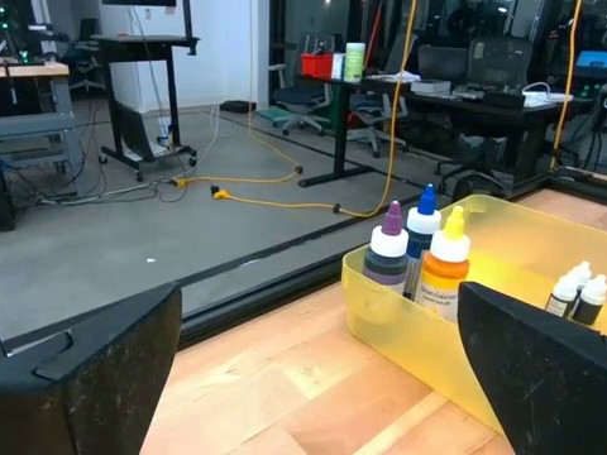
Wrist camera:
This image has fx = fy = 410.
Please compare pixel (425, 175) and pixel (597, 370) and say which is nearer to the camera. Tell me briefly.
Going with pixel (597, 370).

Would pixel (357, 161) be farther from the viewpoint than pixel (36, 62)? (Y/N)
Y

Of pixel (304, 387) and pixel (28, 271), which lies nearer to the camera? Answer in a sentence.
I'd say pixel (304, 387).

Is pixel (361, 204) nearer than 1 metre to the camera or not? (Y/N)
N

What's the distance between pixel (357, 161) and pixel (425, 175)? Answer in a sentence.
That's roughly 0.6 metres.

